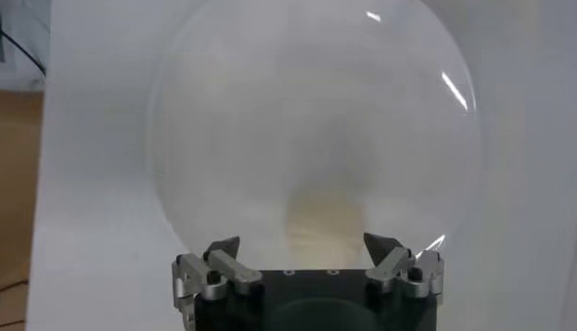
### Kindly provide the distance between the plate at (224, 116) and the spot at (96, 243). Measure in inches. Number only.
6.3

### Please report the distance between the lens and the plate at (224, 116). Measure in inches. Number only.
10.8

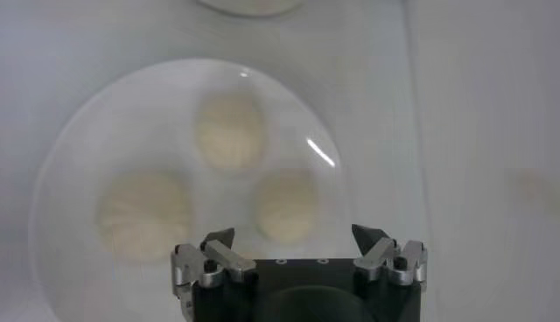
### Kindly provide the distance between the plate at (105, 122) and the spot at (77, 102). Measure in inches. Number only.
1.5

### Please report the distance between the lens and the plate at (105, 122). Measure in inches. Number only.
10.1

